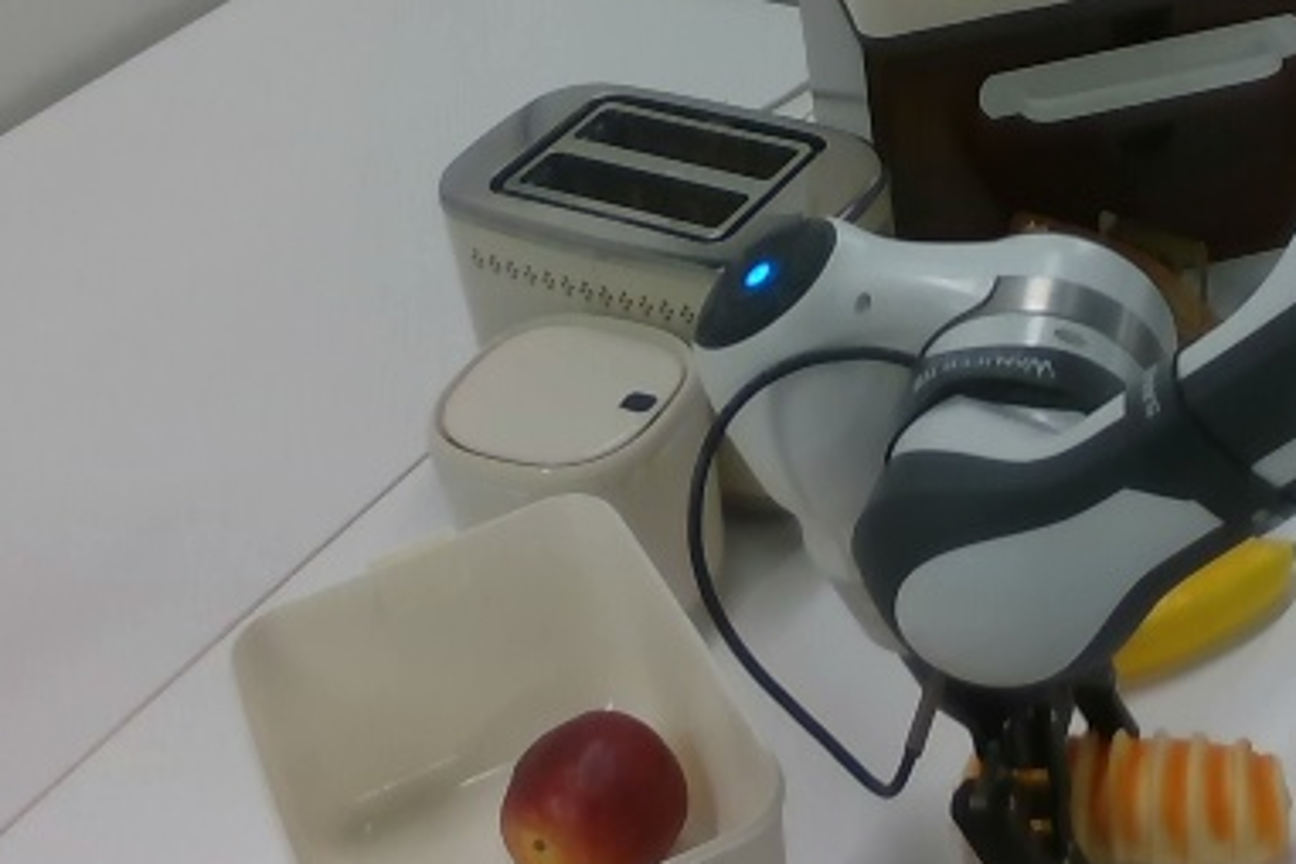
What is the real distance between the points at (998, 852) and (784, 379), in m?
0.256
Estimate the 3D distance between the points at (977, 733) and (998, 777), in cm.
2.0
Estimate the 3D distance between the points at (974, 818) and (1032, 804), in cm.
4.3
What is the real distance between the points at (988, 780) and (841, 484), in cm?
17.3
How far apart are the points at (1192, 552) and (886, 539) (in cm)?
10.4
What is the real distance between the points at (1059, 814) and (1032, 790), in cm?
1.6
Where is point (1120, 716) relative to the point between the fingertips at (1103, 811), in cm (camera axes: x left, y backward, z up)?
-0.9, -1.6, 4.0
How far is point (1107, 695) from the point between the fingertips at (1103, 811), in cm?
5.3
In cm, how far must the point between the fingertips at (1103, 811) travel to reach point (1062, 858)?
6.9
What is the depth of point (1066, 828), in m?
0.907
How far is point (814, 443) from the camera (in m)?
0.776
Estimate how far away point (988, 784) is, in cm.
87.4
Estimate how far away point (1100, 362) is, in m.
0.735
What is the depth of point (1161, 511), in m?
0.659
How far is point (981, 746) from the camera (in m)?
0.889
